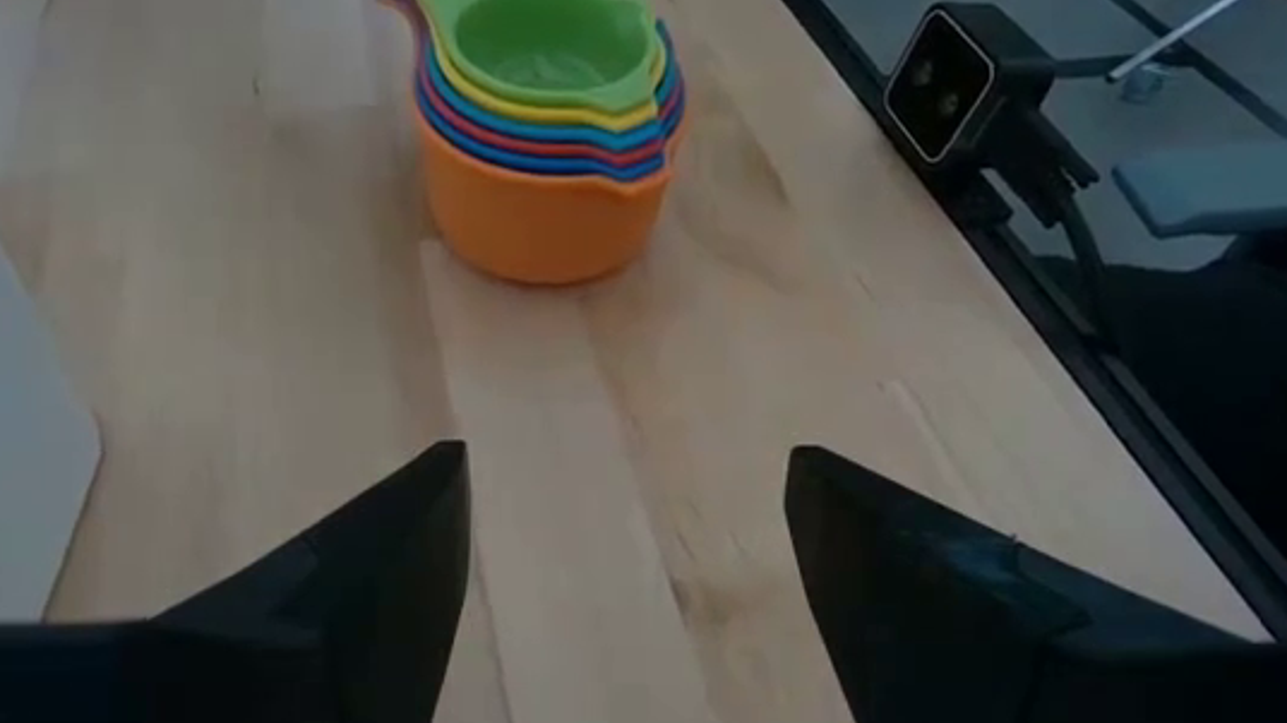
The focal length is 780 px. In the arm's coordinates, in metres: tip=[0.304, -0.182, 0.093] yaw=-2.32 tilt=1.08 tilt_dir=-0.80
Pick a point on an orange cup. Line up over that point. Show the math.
Orange cup: at (551, 229)
Spot straight below the gripper: (586, 703)
Error right in the picture ≈ -0.013 m
Error up in the picture ≈ 0.119 m
Picture right, in the arm's axes = (cos(yaw), sin(yaw)) = (cos(-2.32), sin(-2.32)) = (-0.681, -0.732)
Picture up, in the arm's axes = (-sin(yaw), cos(yaw)) = (0.732, -0.681)
Move = error right × picture right + error up × picture up = -0.013 × (-0.681, -0.732) + 0.119 × (0.732, -0.681) = (0.096, -0.072) m
New position = tip + move = (0.304, -0.182) + (0.096, -0.072) = (0.400, -0.254) m
Length of the move = √(0.096² + (-0.072)²) = 0.120 m
Lined up before the move (within 0.02 m)? 0.120 ≥ 0.02, so no
